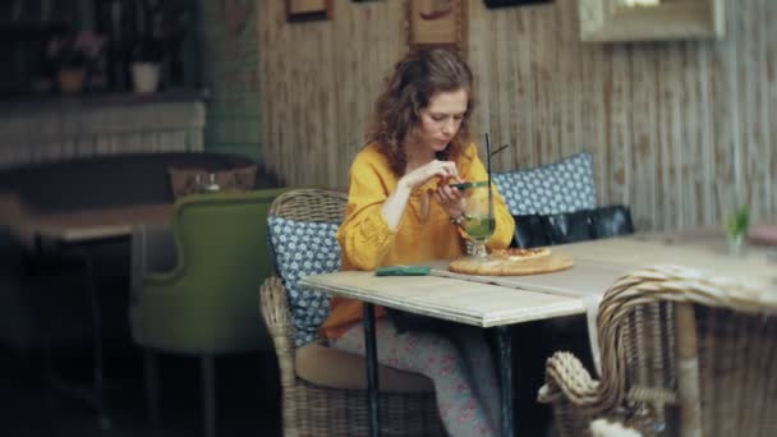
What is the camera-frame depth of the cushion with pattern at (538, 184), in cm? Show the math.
Edge pixels: (496, 187), (593, 170)
Actual span across the view ≈ 34.8 cm
Apparent span = √((593 - 496)² + (187 - 170)²) = 98 px
Focal length ≈ 1280 px
Depth = focal length · actual span / apparent span = 1280 · 34.8 / 98 = 454.5 cm
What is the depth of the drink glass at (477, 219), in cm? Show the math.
Edge pixels: (476, 181), (480, 257)
Actual span across the view ≈ 20.6 cm
Apparent span = √((480 - 476)² + (257 - 181)²) = 76 px
Depth = focal length · actual span / apparent span = 1280 · 20.6 / 76 = 346.9 cm
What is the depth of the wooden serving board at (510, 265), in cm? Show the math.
Edge pixels: (449, 269), (572, 263)
Actual span across the view ≈ 33.0 cm
Apparent span = √((572 - 449)² + (269 - 263)²) = 123 px
Depth = focal length · actual span / apparent span = 1280 · 33.0 / 123 = 343.4 cm
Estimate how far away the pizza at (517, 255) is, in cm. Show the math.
Edge pixels: (489, 255), (551, 254)
Actual span across the view ≈ 17.0 cm
Apparent span = √((551 - 489)² + (255 - 254)²) = 62 px
Depth = focal length · actual span / apparent span = 1280 · 17.0 / 62 = 351.0 cm
